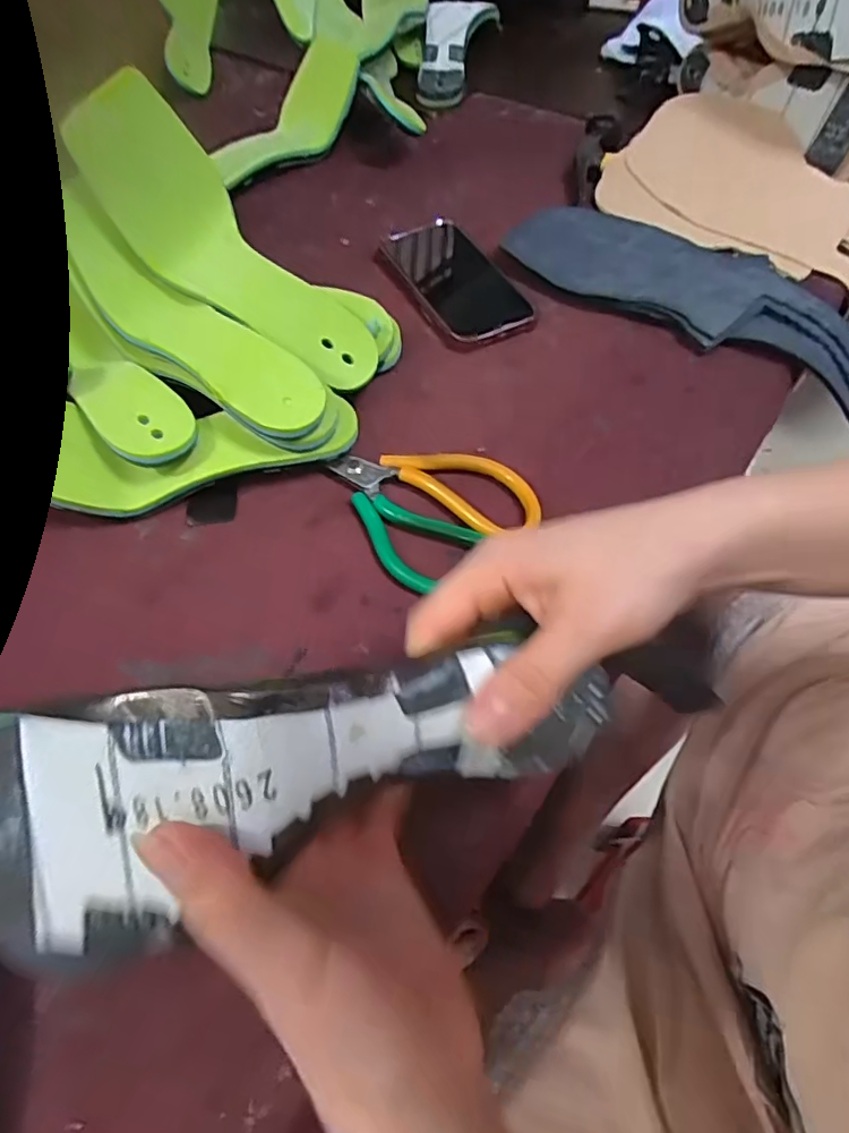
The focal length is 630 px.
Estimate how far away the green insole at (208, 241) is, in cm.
42.0
